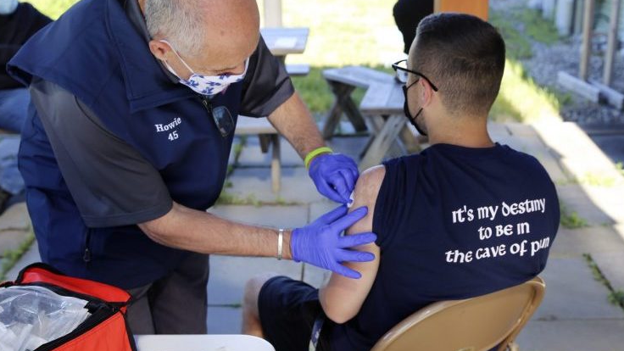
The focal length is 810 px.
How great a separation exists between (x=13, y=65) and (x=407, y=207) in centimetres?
95

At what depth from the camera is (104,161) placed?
180cm

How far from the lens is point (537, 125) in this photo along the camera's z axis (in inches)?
230

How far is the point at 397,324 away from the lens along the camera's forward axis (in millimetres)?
1799

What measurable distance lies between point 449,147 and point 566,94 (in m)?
5.09

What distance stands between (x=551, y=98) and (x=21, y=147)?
5116mm

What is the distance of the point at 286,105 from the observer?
2393 millimetres

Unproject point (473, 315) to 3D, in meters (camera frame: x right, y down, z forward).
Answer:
(0.35, 0.30, 1.73)

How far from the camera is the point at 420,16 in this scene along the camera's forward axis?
205 inches

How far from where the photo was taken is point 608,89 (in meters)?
6.44

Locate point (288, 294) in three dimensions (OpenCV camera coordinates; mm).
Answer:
(-65, 332, 2256)

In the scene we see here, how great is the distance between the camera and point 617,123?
5874 millimetres

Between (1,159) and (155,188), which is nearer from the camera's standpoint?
(155,188)

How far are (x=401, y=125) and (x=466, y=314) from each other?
10.6 feet

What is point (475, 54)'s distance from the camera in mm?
1893

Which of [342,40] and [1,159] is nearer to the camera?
[1,159]

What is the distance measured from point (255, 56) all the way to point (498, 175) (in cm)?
78

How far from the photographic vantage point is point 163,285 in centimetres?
233

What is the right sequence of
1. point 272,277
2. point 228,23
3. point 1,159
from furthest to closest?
point 1,159, point 272,277, point 228,23

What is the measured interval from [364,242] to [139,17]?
72 centimetres

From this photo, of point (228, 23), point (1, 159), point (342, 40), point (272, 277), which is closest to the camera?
point (228, 23)

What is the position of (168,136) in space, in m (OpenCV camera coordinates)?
(-0.33, -0.09, 1.87)
